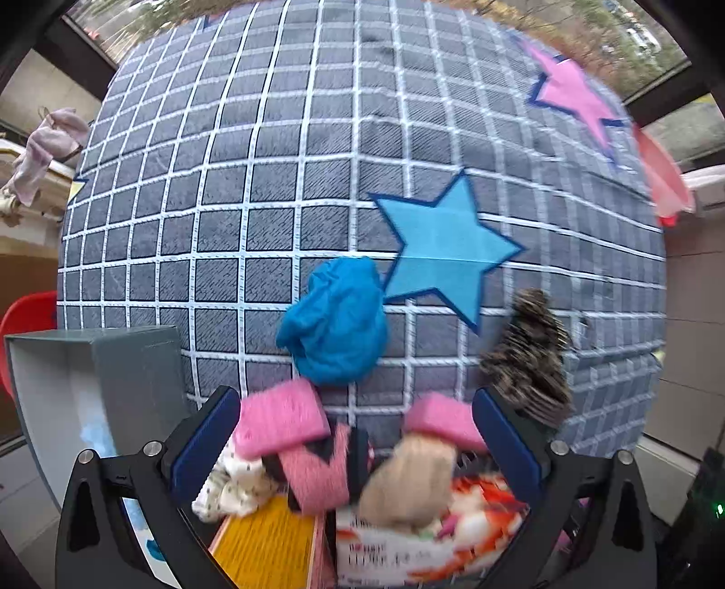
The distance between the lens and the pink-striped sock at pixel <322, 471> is 153 millimetres.
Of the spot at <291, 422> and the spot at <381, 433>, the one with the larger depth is the spot at <381, 433>.
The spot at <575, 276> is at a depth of 201 millimetres.
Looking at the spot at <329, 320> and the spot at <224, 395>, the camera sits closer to the spot at <224, 395>.
